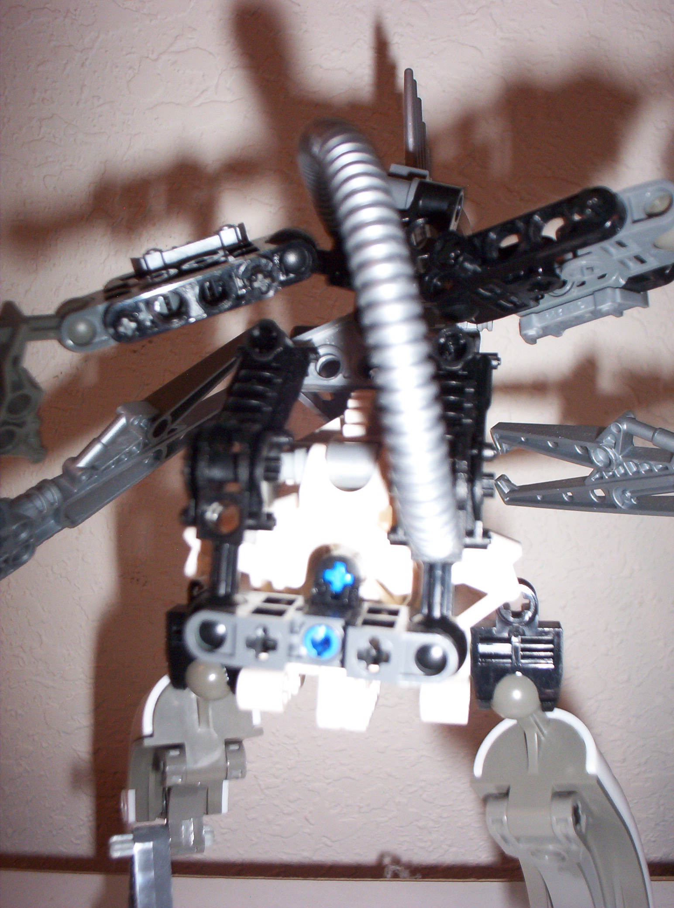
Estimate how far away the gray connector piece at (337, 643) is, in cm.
14.2
